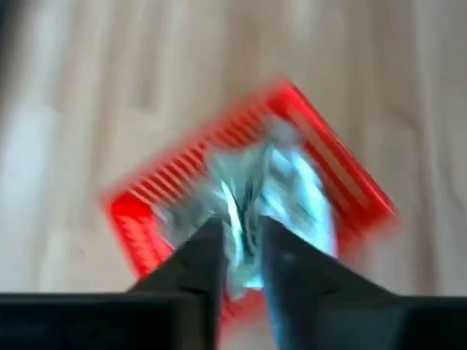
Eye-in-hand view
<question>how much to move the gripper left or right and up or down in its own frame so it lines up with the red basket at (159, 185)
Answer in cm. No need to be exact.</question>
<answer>Move 5 cm left and 3 cm down.</answer>
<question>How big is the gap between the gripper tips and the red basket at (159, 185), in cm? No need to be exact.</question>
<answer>About 13 cm straight-line.</answer>
